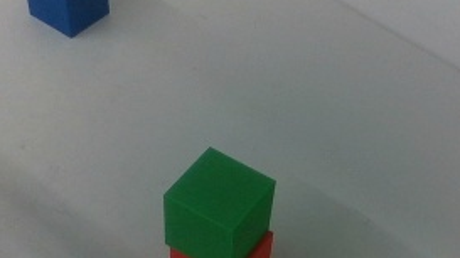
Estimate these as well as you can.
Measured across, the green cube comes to 6.5 centimeters.
